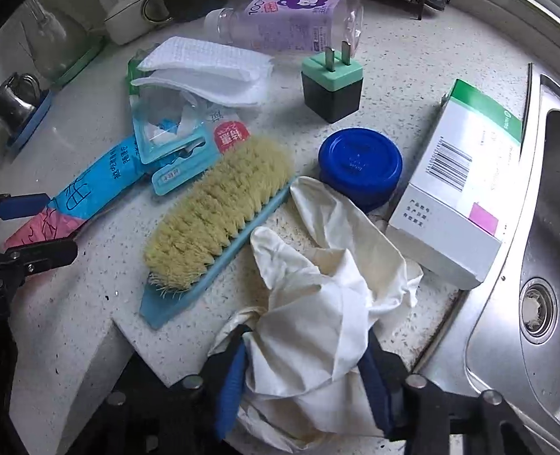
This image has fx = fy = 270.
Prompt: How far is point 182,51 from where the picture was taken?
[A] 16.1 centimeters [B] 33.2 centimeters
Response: [A]

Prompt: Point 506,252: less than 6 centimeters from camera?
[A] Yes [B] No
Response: [B]

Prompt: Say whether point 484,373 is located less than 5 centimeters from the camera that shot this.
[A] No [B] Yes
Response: [A]

